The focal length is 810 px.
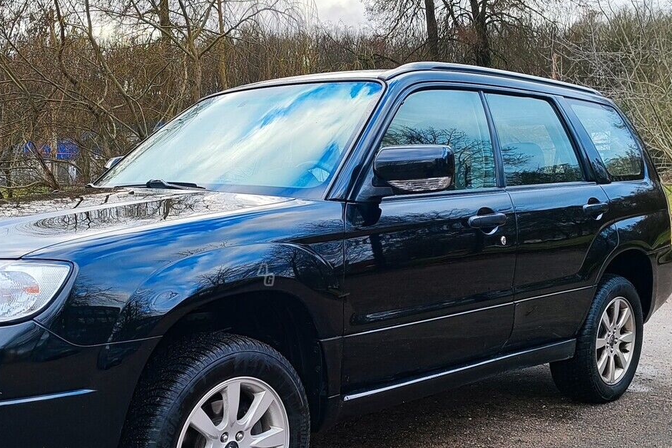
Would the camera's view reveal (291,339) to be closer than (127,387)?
No

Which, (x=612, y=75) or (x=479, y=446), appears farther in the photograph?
(x=612, y=75)

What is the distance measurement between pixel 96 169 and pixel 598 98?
711cm

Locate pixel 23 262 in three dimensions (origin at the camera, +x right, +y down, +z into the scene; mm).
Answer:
(-908, 111, 2285)

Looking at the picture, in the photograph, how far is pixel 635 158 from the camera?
5148 mm

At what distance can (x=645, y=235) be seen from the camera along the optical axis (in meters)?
4.91

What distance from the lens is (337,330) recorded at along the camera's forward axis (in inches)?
119

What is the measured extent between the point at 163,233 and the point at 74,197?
92 cm

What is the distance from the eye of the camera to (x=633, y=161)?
5.11 meters

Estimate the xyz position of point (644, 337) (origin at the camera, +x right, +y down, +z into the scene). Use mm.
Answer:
(2545, 952, 6923)

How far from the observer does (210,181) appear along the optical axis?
135 inches

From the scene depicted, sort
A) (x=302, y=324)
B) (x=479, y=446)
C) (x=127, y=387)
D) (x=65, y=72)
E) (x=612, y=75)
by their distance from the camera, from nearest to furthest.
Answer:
(x=127, y=387) < (x=302, y=324) < (x=479, y=446) < (x=65, y=72) < (x=612, y=75)

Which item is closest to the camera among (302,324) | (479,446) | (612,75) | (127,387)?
(127,387)

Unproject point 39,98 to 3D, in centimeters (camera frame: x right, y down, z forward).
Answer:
(-363, -154, 977)

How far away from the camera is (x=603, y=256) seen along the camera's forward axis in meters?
4.52

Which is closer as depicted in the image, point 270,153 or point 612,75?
point 270,153

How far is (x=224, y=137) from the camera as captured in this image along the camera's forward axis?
3.73 m

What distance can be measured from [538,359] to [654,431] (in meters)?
0.73

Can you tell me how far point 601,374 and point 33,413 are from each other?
3.41 meters

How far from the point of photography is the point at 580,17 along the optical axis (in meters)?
18.4

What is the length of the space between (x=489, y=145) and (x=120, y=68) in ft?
23.2

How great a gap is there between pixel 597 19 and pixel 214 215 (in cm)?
1535

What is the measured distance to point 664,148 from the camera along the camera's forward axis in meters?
15.7
